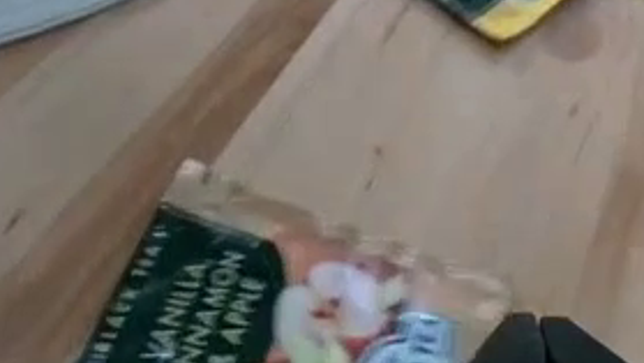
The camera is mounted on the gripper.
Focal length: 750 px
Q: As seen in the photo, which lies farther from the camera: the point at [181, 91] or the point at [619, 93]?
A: The point at [619, 93]
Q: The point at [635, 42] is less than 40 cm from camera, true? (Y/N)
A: Y
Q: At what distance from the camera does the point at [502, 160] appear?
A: 19 cm
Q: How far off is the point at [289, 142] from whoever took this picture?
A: 18 cm
